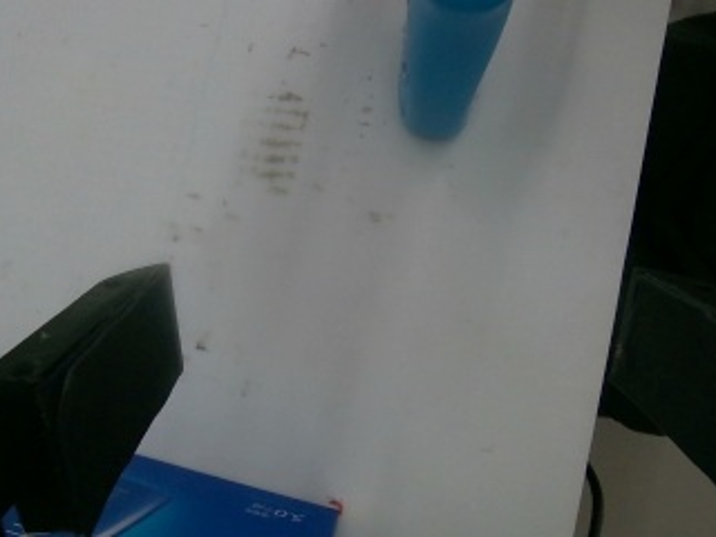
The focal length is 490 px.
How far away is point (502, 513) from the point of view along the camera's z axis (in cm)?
30.1

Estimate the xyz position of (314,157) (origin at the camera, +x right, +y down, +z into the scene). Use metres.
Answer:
(-0.030, -0.076, 0.331)

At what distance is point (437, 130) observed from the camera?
31.0 cm

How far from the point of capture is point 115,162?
339mm

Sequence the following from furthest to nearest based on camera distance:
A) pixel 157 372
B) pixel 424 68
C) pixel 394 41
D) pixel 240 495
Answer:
pixel 394 41 > pixel 240 495 > pixel 424 68 > pixel 157 372

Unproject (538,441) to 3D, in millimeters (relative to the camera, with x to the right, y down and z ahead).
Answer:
(112, 108, 305)

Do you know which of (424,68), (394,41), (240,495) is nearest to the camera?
(424,68)

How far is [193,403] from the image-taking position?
0.318m

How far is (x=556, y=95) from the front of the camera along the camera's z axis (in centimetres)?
32.7

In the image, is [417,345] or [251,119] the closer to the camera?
[417,345]

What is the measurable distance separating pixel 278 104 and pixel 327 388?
0.197 meters

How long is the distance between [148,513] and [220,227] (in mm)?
176

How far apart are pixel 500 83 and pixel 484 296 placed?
5.68 inches

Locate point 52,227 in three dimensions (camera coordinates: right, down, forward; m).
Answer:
(-0.216, -0.029, 0.337)

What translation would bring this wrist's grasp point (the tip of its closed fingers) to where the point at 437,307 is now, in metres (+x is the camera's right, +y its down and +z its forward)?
(0.044, 0.018, 0.203)

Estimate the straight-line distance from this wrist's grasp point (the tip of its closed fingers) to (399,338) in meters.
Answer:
0.206

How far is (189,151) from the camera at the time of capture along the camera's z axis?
1.105 feet

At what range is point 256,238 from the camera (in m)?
0.328

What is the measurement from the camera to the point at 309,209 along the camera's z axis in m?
0.328

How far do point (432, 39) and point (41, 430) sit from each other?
20.5 centimetres

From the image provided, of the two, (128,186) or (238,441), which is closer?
(238,441)

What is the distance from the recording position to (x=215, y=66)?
1.122ft

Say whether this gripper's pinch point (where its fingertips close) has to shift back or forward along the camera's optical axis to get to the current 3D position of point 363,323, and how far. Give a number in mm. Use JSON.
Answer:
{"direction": "forward", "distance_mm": 204}

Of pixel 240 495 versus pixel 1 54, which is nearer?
pixel 240 495

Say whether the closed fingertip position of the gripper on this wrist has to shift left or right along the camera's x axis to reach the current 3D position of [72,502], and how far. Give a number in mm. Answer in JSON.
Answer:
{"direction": "left", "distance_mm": 45}

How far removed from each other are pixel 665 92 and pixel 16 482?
50.8 cm

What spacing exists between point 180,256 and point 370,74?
181mm
